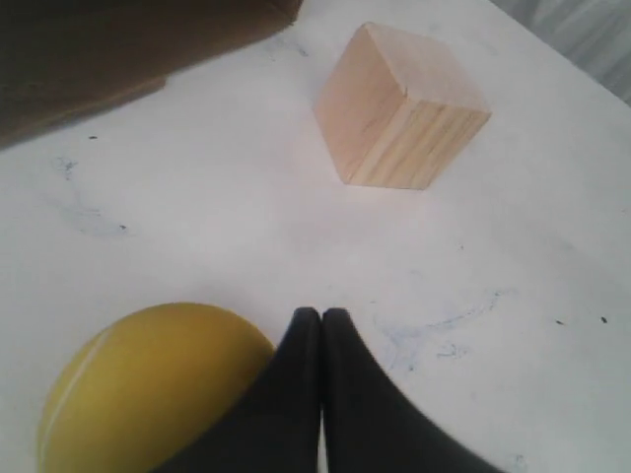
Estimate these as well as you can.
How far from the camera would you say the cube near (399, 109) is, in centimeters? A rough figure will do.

22 cm

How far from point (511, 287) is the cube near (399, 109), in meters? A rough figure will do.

0.11 m

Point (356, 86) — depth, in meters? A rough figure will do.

0.24 m

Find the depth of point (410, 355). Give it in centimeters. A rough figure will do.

20 cm

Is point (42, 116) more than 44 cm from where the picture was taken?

no

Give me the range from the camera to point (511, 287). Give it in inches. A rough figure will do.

10 in

